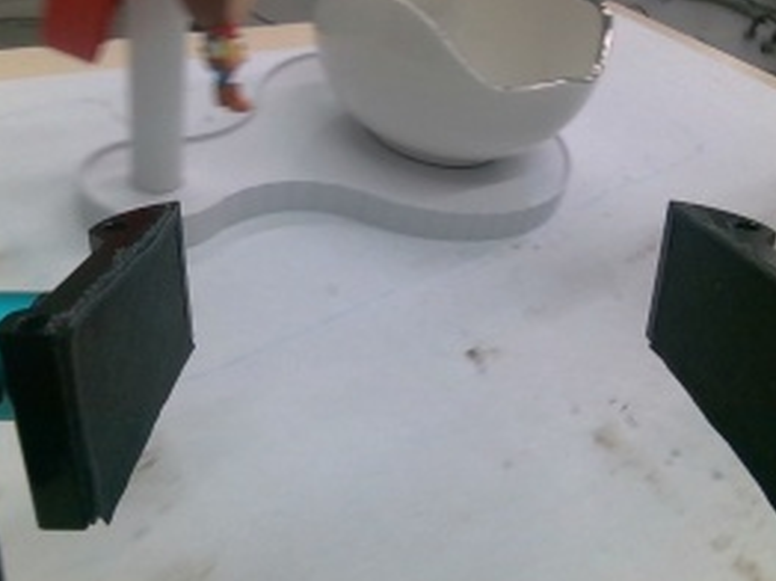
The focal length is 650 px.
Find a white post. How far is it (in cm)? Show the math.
Location: (158, 19)
Opposite edges: (131, 44), (182, 44)
Apparent span = 182 − 131 = 51 px
Actual span ≈ 1.7 cm
Distance from the camera = focal length × actual span ÷ apparent span = 650 × 1.7 ÷ 51 = 21.7 cm
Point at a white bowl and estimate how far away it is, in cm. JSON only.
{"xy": [496, 25], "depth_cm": 34.1}
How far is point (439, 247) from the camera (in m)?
0.282
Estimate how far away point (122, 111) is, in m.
0.315
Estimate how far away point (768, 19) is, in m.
3.286
